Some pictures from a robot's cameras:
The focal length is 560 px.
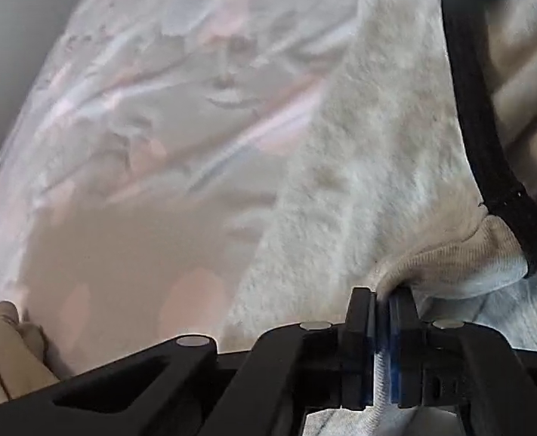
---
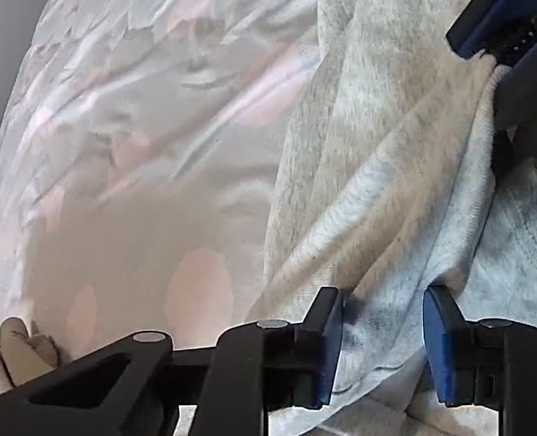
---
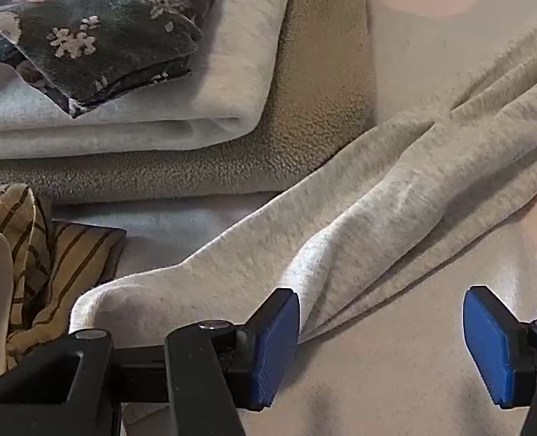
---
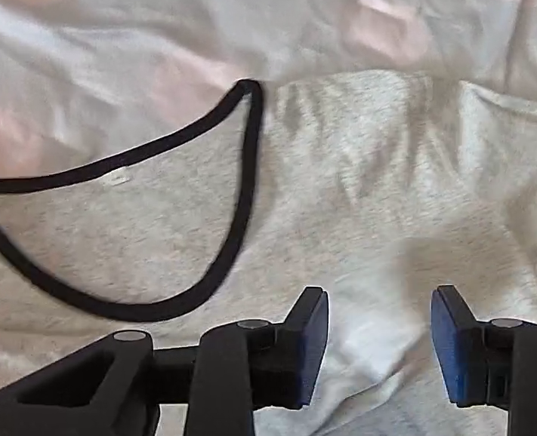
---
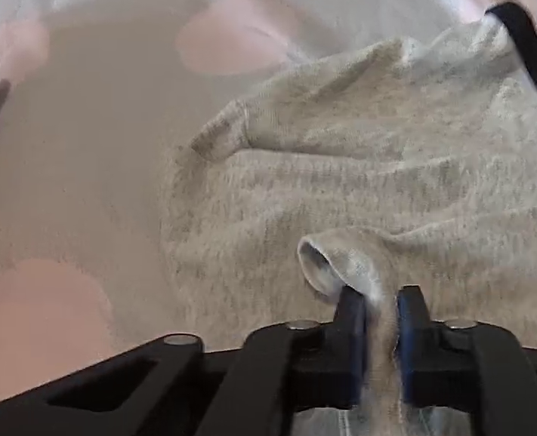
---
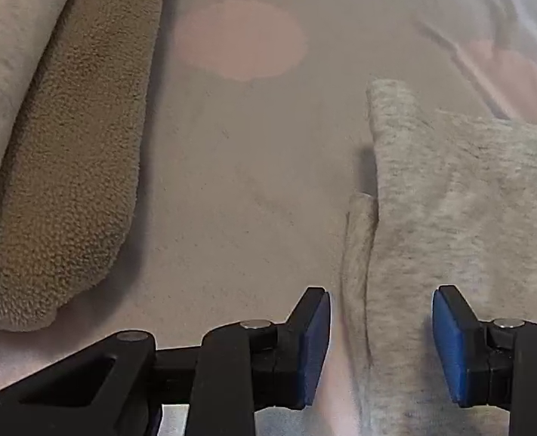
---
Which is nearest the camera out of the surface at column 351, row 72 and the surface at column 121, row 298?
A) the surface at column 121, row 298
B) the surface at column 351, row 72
A
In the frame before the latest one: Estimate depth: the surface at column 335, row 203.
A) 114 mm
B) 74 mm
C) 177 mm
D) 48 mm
C
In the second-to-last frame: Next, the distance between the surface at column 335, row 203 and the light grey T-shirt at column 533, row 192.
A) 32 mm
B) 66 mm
B
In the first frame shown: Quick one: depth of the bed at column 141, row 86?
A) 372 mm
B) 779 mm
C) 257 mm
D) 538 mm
D
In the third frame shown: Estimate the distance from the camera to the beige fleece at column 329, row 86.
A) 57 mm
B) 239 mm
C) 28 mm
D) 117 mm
B
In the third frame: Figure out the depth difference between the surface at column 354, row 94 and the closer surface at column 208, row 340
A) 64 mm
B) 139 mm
B
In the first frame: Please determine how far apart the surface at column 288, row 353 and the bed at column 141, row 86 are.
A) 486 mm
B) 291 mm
A
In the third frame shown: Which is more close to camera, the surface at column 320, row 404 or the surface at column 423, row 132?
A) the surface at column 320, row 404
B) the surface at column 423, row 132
A
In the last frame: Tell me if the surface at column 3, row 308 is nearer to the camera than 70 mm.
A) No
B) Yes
A
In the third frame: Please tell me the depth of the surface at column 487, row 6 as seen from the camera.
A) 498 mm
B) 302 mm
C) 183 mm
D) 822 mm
B
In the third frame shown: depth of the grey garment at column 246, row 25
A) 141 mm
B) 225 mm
B
